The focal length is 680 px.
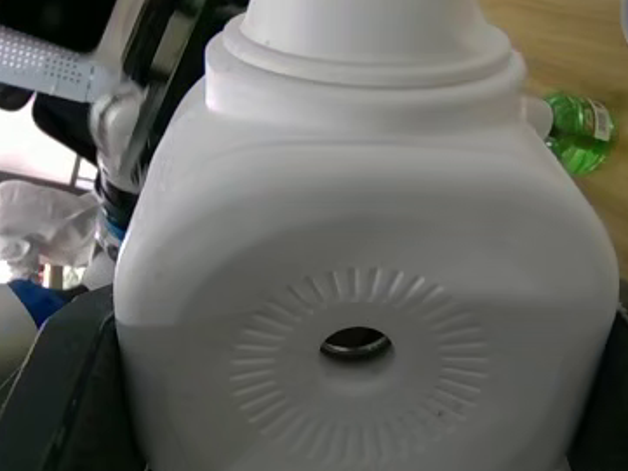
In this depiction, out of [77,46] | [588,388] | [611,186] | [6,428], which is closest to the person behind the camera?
[6,428]

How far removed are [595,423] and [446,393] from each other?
0.063 ft

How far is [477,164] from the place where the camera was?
6.8 cm

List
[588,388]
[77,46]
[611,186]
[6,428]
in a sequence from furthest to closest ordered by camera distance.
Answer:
1. [611,186]
2. [77,46]
3. [588,388]
4. [6,428]

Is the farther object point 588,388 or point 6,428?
point 588,388

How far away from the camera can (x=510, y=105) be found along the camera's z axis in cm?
7.6

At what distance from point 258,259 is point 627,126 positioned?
1.205 feet

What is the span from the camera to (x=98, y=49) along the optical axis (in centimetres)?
22.0

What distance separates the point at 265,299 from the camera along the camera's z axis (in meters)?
0.074

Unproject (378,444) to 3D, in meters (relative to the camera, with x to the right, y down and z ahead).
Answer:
(0.008, 0.027, 0.088)

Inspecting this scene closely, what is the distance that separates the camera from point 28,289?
385 millimetres

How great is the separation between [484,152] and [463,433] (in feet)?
0.123

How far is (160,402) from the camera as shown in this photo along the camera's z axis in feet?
0.264

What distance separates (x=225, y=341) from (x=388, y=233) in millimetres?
22

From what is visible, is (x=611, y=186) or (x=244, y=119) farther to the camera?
(x=611, y=186)

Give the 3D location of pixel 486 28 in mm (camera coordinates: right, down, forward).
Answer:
(19, -23, 77)

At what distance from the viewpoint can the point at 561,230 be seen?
0.071m

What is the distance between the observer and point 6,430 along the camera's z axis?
2.53 inches

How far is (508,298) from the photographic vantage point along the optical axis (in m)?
0.075

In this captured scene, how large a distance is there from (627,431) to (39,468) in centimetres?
6.1

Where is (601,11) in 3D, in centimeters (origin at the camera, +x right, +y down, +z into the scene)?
(17.3, -13.6, 41.4)

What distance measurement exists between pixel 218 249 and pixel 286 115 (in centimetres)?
1.6
